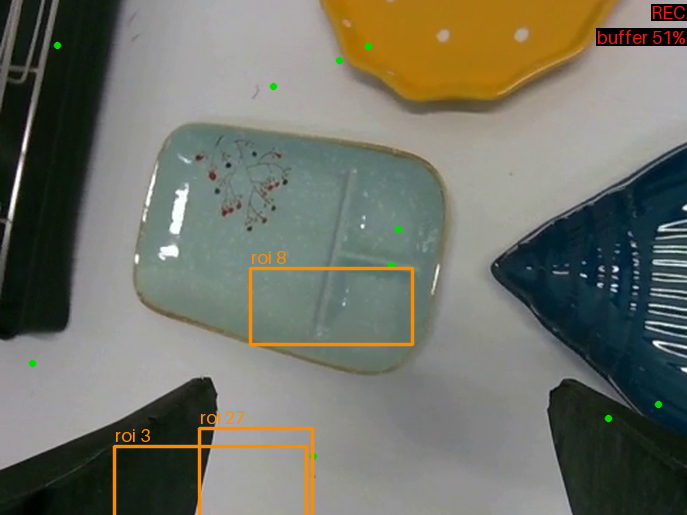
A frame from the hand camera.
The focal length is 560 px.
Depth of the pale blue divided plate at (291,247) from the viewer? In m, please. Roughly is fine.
0.37 m.
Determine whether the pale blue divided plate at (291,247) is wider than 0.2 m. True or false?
False.
